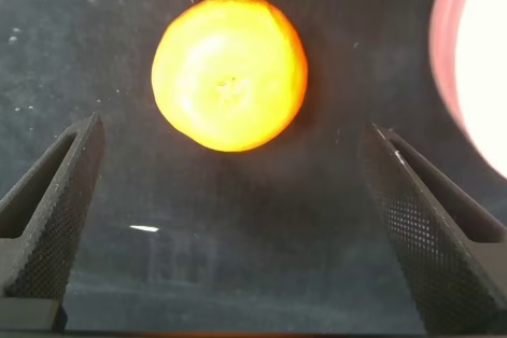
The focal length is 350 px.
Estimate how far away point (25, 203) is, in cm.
8.8
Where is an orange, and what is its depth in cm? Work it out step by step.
Position in the image: (229, 72)
Endpoints: (151, 73), (307, 73)
Span in pixels = 307 - 151 = 156 px
Real span: about 7.1 cm
Depth = focal length * real span / span in pixels = 350 * 7.1 / 156 = 15.9 cm
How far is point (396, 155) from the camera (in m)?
0.102
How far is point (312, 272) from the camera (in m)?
0.256
